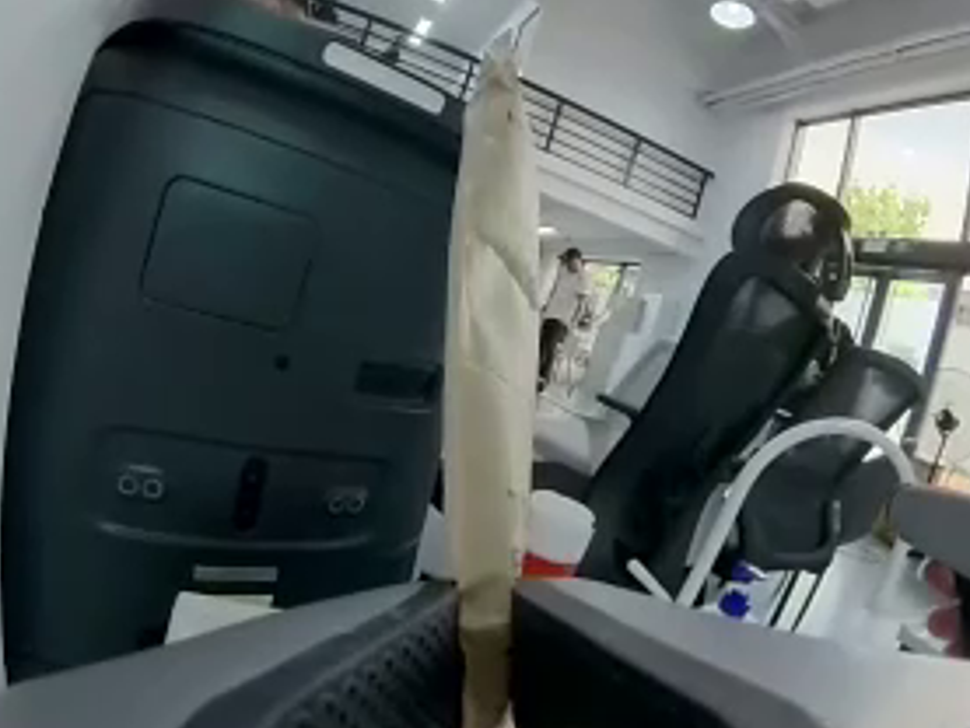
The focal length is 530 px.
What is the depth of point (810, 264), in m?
0.787
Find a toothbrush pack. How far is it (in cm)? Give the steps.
Pixel: (492, 348)
Edges: (444, 423), (535, 426)
Apparent size = sqrt((535 - 444)^2 + (426 - 423)^2) = 91 px
Real size ≈ 1.9 cm
Distance from the camera = focal length * real size / apparent size = 530 * 1.9 / 91 = 11.1 cm
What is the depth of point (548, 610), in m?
0.094
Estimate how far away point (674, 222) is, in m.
5.967
